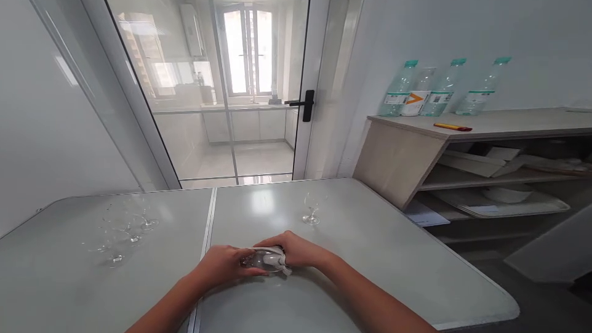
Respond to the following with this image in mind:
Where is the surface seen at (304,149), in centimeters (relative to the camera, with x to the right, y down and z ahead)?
(3.6, -11.8, 105.5)

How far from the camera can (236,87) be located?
290.7 centimetres

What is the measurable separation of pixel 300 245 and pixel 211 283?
0.19 m

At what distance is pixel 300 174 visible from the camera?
1.18m

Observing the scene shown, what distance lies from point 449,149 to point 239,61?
9.590 ft

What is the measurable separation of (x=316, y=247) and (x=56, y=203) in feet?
3.21

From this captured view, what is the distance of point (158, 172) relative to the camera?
0.92 meters

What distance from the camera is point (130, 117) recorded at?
698 millimetres

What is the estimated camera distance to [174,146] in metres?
1.64

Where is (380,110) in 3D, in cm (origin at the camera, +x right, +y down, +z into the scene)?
(29.7, -27.0, 79.2)

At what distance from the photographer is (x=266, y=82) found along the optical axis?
9.438 feet

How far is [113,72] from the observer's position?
2.014ft

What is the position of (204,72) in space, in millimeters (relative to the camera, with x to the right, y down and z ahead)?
(-1086, -1480, 2169)

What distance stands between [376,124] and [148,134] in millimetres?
955

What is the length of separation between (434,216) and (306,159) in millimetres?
622

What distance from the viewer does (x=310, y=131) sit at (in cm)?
99.1

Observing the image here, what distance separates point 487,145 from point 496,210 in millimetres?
375

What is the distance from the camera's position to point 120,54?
1.967 feet

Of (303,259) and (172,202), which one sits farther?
(172,202)
